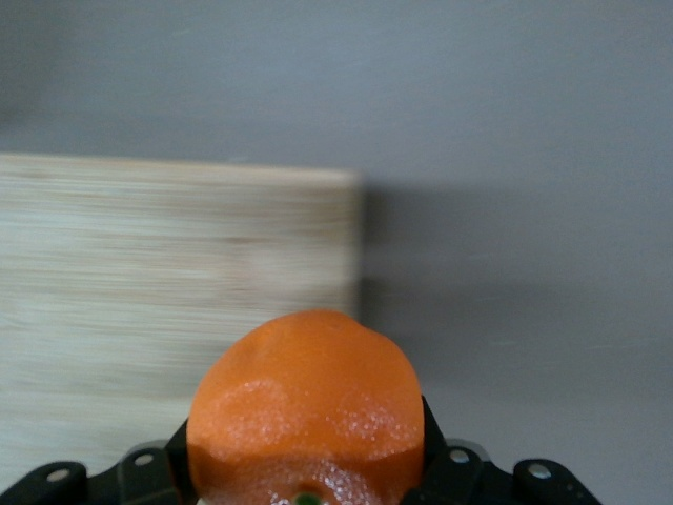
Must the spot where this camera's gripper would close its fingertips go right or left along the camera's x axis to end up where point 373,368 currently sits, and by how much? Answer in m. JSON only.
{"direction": "right", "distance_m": 0.020}

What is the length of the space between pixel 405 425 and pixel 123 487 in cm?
7.1

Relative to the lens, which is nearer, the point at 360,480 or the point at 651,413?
the point at 360,480

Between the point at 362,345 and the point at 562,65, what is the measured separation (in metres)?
0.17

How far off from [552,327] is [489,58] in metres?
0.14

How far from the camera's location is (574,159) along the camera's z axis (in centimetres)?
20.0

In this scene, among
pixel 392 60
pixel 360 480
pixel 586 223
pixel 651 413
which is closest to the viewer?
pixel 360 480

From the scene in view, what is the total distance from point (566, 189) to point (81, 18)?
244 millimetres

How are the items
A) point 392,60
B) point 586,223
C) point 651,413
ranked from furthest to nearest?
1. point 651,413
2. point 586,223
3. point 392,60

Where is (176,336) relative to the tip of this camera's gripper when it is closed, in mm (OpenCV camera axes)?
(-76, -21, 49)

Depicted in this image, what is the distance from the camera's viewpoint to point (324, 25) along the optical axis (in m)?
0.18

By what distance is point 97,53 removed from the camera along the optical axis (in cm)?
18.8

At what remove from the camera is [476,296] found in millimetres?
220

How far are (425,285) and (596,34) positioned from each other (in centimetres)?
14.1

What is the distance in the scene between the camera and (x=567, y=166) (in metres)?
0.20

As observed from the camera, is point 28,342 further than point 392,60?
Yes

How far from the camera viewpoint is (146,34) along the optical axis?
0.19 metres

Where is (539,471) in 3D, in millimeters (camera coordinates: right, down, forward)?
(50, 54, 102)

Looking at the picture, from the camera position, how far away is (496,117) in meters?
0.20

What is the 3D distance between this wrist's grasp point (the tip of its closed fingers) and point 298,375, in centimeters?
6.1

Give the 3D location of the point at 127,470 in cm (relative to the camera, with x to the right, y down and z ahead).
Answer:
(-5.4, 5.4, 10.3)

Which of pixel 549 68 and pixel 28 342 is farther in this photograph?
pixel 28 342

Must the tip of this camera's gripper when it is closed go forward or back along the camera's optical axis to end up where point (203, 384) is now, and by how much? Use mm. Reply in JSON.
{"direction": "back", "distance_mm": 40}

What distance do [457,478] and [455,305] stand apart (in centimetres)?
12.8

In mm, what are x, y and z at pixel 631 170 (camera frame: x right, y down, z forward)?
(145, -43, 201)

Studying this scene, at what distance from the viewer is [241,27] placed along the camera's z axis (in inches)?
7.28

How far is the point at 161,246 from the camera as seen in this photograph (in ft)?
0.66
